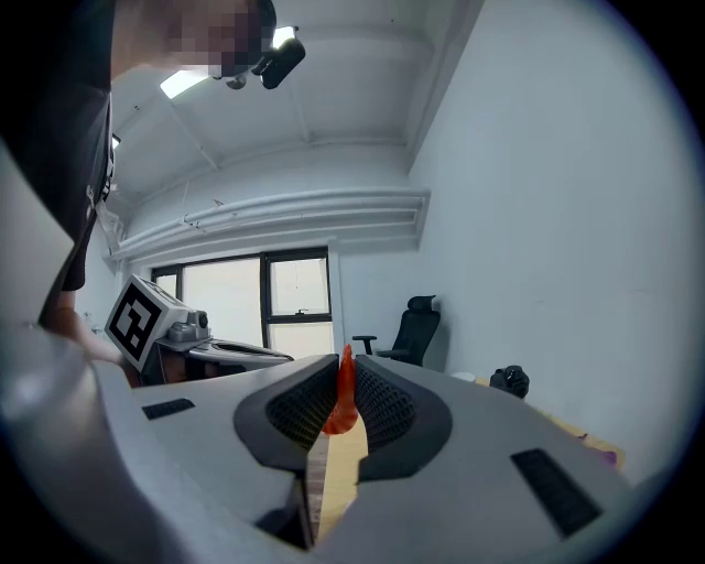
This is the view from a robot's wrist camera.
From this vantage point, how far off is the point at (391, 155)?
Approximately 1.91 meters.
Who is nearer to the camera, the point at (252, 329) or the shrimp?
The shrimp.
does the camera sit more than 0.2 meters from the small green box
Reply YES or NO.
Small green box not found.
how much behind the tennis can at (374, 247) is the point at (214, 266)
Not in frame.
